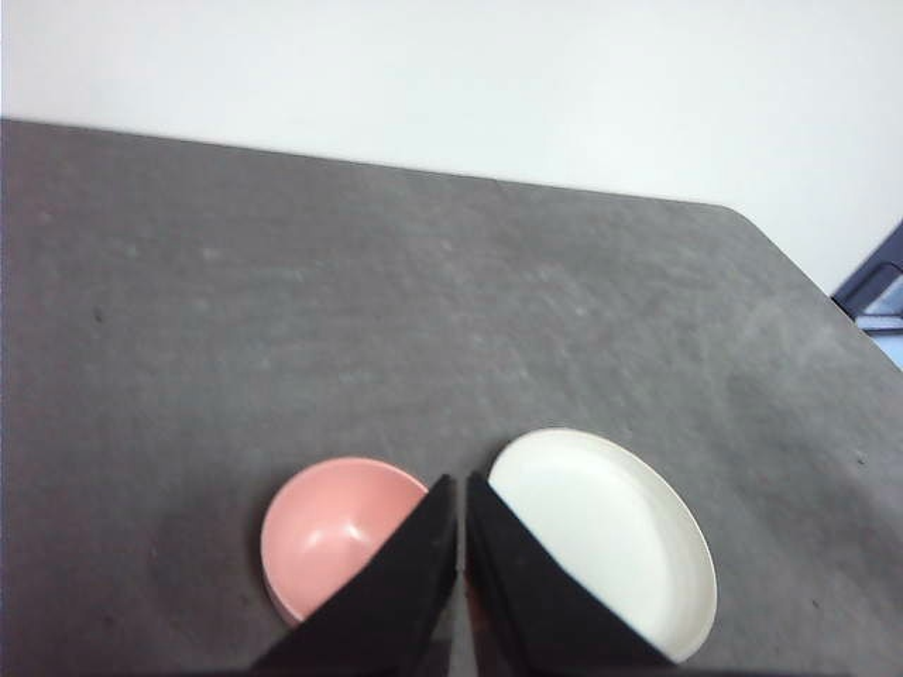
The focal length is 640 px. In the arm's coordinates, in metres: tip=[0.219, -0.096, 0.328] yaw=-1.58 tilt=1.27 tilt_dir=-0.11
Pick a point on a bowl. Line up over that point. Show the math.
Bowl: at (340, 533)
Spot straight below the gripper: below the image
Error right in the image ≈ 0.010 m
Error up in the image ≈ 0.184 m
Image right, in the arm's axes = (cos(yaw), sin(yaw)) = (cos(-1.58), sin(-1.58)) = (-0.009, -1.000)
Image up, in the arm's axes = (-sin(yaw), cos(yaw)) = (1.000, -0.009)
Move = error right · image right + error up · image up = 0.010 · (-0.009, -1.000) + 0.184 · (1.000, -0.009) = (0.184, -0.012) m
Target = tip + move = (0.219, -0.096) + (0.184, -0.012) = (0.403, -0.108) m
Distance to move = √(0.184² + (-0.012)²) = 0.184 m
Lined up before moving (within 0.02 m)? 0.184 ≥ 0.02, so no
